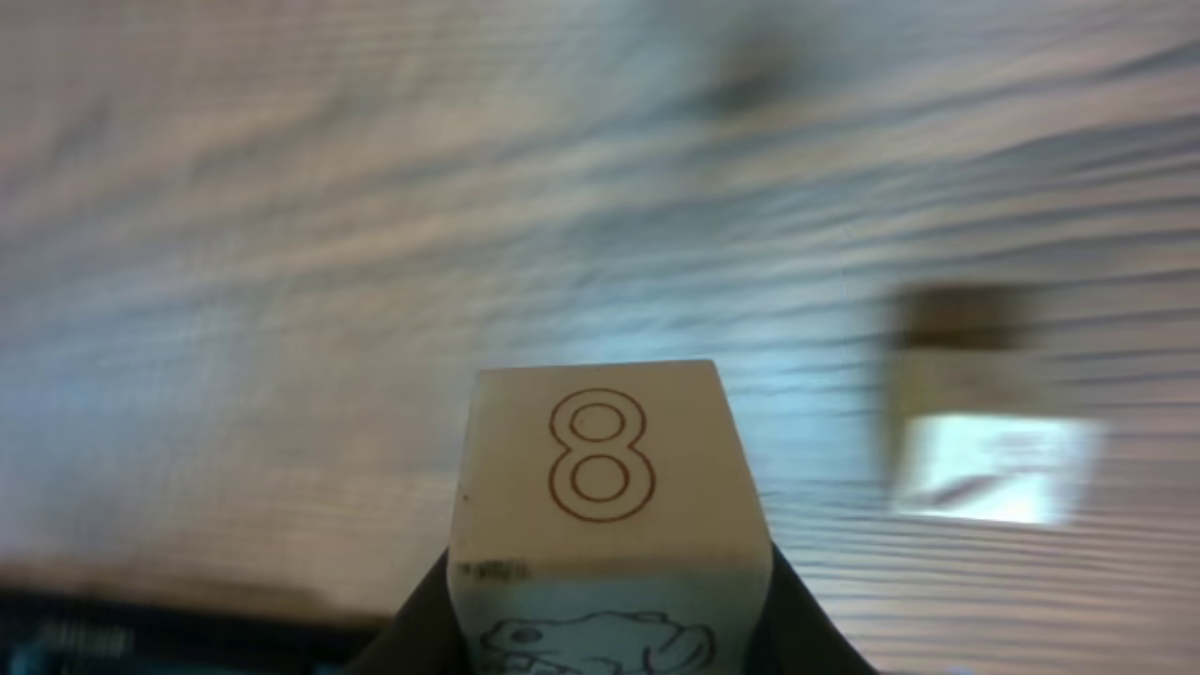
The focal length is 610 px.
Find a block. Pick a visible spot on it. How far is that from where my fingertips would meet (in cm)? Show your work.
Where the fingertips would meet: pixel (595, 554), depth ≈ 9.5 cm
Block: pixel (610, 570), depth ≈ 5.9 cm
Ahead = object depth - fingertip depth = 5.9 - 9.5 = -3.6 cm
Right of the fingertips ≈ 0.2 cm
Down from the fingertips ≈ -1.1 cm
Straight-line distance = √(ahead² + right² + down²) = √((-3.6)² + 0.2² + (-1.1)²) = 3.8 cm
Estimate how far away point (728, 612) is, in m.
0.06
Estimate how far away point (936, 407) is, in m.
0.15
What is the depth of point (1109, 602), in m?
0.17
